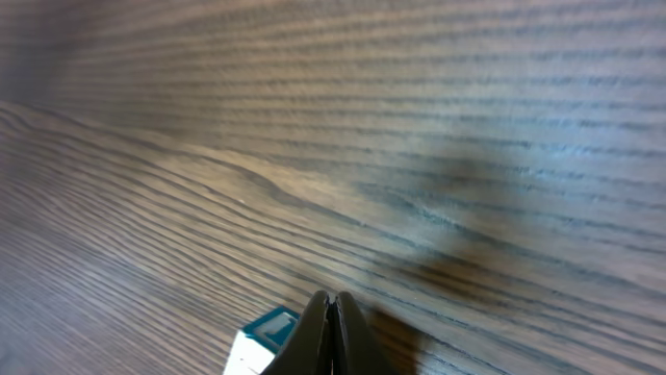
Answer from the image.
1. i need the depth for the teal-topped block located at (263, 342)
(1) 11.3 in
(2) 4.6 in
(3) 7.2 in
(2) 4.6 in
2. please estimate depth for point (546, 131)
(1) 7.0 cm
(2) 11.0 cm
(2) 11.0 cm
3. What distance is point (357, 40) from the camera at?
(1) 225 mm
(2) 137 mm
(2) 137 mm
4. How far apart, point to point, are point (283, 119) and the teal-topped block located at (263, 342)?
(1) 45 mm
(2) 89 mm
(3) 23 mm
(2) 89 mm
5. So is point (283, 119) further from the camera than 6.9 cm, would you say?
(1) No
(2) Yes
(2) Yes
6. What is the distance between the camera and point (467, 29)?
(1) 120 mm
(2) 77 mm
(1) 120 mm
